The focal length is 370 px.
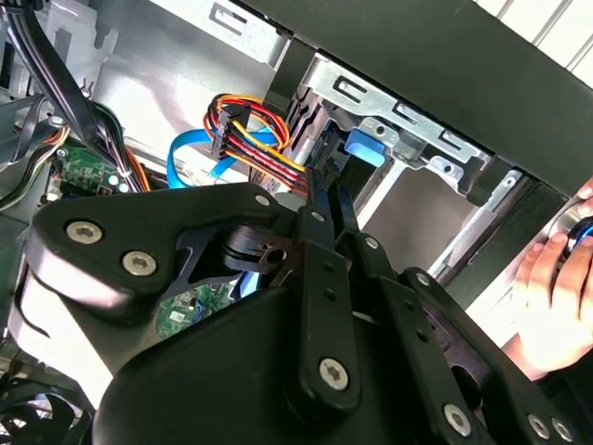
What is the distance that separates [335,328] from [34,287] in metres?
0.061

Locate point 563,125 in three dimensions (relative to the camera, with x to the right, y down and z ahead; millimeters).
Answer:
(100, -35, 135)

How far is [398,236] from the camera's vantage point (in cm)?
25.0

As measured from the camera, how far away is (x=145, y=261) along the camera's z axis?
0.243 feet

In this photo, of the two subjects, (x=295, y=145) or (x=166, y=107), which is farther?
(x=166, y=107)

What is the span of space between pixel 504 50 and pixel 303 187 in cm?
8.5

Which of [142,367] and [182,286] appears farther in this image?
[182,286]

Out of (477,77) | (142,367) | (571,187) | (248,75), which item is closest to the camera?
(142,367)

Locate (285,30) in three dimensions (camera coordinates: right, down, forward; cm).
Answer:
(-0.3, -6.2, 11.9)

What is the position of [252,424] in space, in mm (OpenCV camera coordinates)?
(-7, 33, 60)

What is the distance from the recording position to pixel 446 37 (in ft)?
0.392

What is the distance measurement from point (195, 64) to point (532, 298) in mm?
383

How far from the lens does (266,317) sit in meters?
0.082

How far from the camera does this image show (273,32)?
4.74 inches

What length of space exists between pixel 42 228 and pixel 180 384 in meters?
0.039

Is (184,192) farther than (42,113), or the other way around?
(42,113)

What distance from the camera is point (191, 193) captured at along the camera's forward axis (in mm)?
101

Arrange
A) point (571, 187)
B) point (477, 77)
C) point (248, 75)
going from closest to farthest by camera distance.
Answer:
point (477, 77), point (571, 187), point (248, 75)

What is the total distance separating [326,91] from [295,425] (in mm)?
106

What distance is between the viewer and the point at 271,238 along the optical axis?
0.371 ft

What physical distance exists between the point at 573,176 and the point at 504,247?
3.8 centimetres

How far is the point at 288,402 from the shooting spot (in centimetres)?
6.5

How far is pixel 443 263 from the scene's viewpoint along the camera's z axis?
0.171 meters
